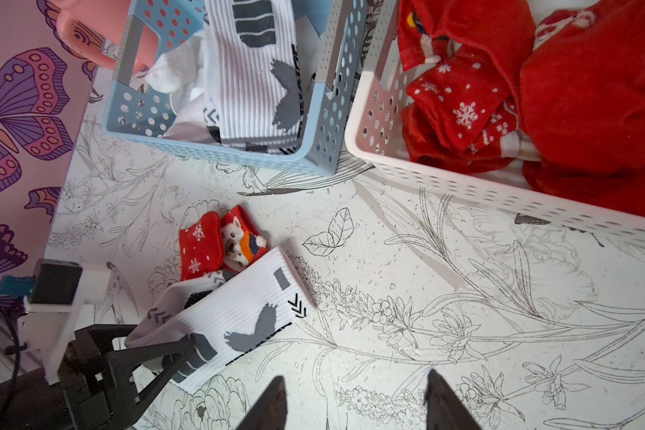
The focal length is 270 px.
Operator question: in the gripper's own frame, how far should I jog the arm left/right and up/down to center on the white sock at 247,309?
Left 4.9 inches and down 4.7 inches
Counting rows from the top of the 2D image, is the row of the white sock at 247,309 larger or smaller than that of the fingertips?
Smaller
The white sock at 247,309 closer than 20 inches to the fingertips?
Yes
